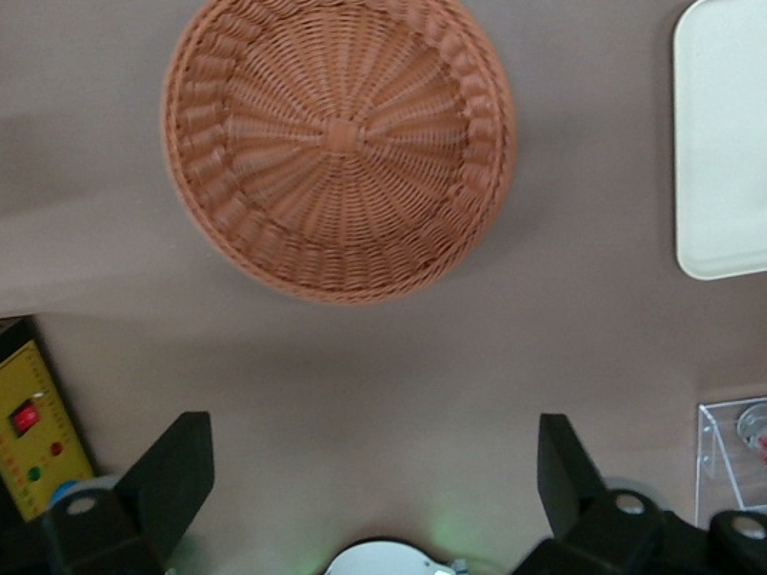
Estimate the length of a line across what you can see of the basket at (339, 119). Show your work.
Actual size ≈ 28.6 cm
Edges: (217, 247), (459, 6)
Apparent size = √((459 - 217)² + (247 - 6)²) = 342 px
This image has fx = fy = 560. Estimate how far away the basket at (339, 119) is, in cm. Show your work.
Distance = focal length × actual size / apparent size = 560 × 28.6 / 342 = 46.8 cm
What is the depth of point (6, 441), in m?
0.520
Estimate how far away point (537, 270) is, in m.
0.557
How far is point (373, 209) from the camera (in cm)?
51.9
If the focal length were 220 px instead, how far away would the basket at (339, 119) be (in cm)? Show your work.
Distance = focal length × actual size / apparent size = 220 × 28.6 / 342 = 18.4 cm
